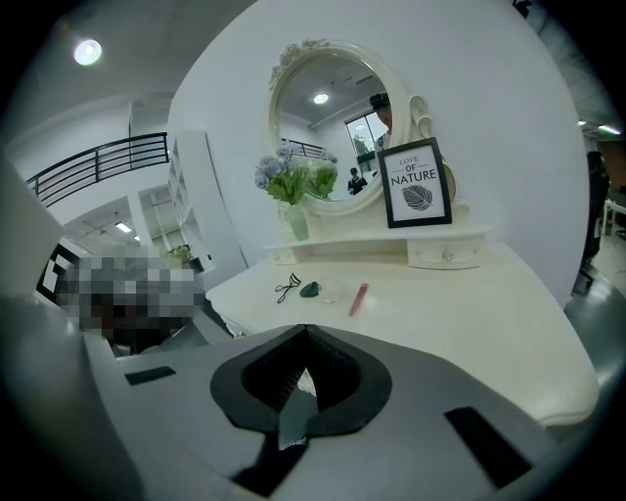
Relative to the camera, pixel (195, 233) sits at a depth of 134.9cm.
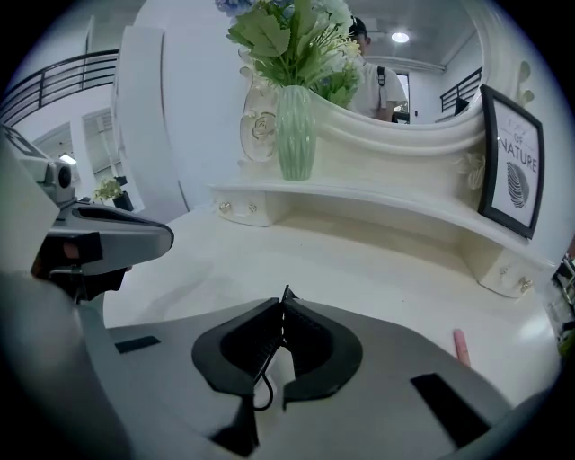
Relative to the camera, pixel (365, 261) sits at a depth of 17.0cm.
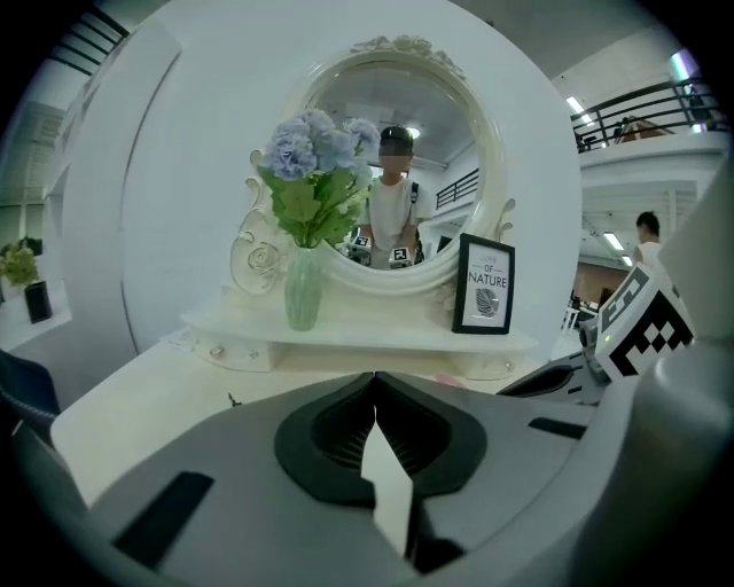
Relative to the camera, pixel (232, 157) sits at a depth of 27.6cm.
